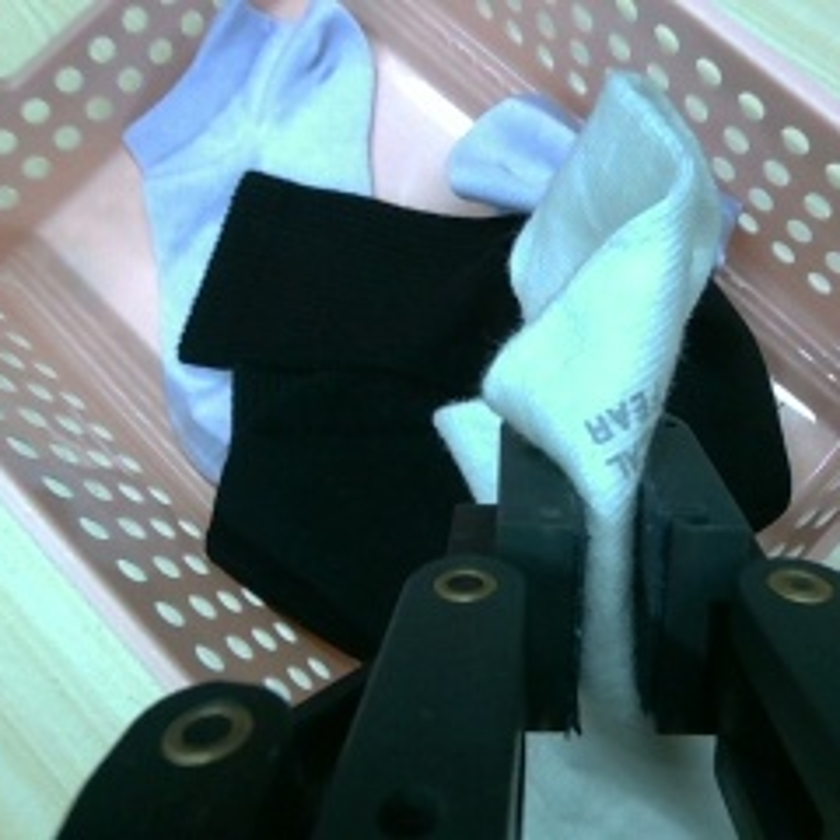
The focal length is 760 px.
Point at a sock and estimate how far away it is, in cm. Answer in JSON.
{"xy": [355, 309], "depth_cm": 24.6}
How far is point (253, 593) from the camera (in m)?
0.230
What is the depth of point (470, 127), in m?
0.256
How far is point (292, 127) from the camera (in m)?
0.275
